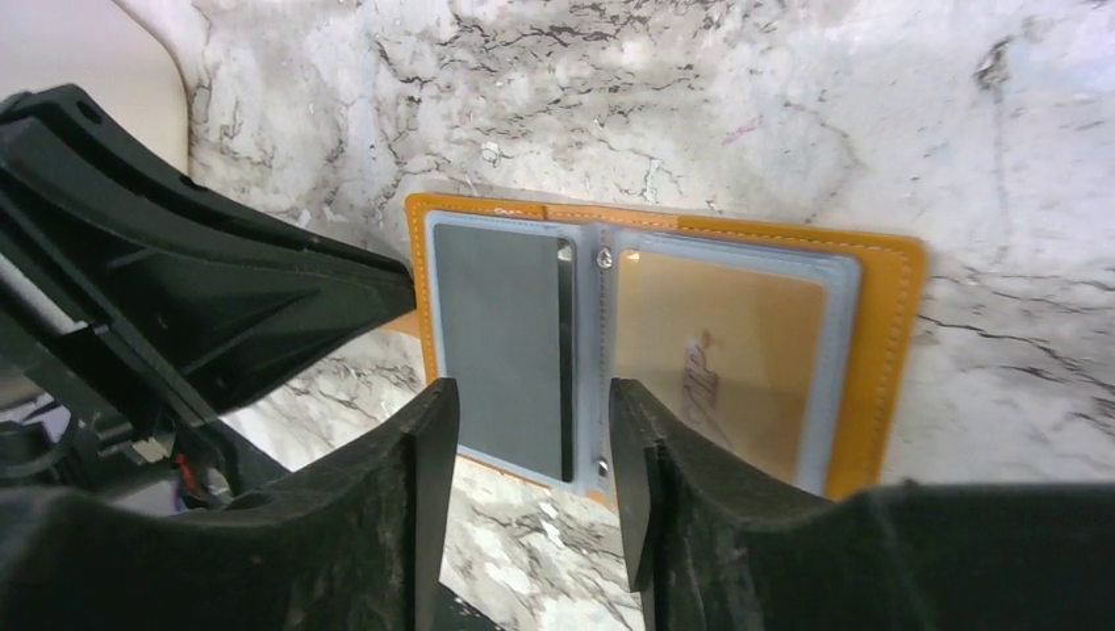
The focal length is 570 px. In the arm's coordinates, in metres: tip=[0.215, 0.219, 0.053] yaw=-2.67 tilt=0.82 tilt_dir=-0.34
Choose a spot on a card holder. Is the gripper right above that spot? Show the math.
Card holder: pixel (730, 309)
Going straight down, the gripper lands at: (608, 348)
Gap right in the image ≈ 0.037 m
Gap up in the image ≈ 0.019 m
Image right, in the arm's axes = (cos(yaw), sin(yaw)) = (cos(-2.67), sin(-2.67)) = (-0.891, -0.454)
Image up, in the arm's axes = (-sin(yaw), cos(yaw)) = (0.454, -0.891)
Move = gap right × image right + gap up × image up = 0.037 × (-0.891, -0.454) + 0.019 × (0.454, -0.891) = (-0.024, -0.034) m
Target = tip + move = (0.215, 0.219) + (-0.024, -0.034) = (0.191, 0.185) m
Distance to move = √((-0.024)² + (-0.034)²) = 0.042 m
Lined up (within 0.02 m)? 0.042 ≥ 0.02, so no
